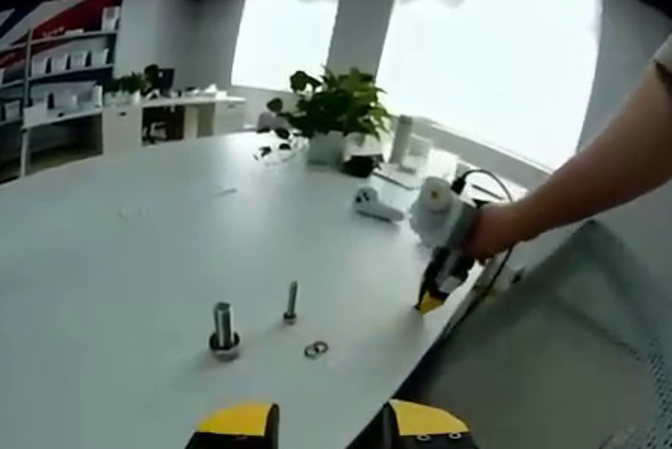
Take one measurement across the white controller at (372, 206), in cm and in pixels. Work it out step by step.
Actual size ≈ 11.0 cm
Opposite edges: (356, 192), (391, 221)
Size in the image = sqrt((391 - 356)^2 + (221 - 192)^2) = 45 px
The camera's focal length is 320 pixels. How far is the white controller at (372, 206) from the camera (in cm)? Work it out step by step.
Distance = focal length * actual size / size in the image = 320 * 11.0 / 45 = 78.2 cm
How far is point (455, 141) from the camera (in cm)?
235.4
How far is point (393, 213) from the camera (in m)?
0.745
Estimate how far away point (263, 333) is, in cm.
39.0
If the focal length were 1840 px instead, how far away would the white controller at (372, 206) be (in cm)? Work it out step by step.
Distance = focal length * actual size / size in the image = 1840 * 11.0 / 45 = 449.8 cm
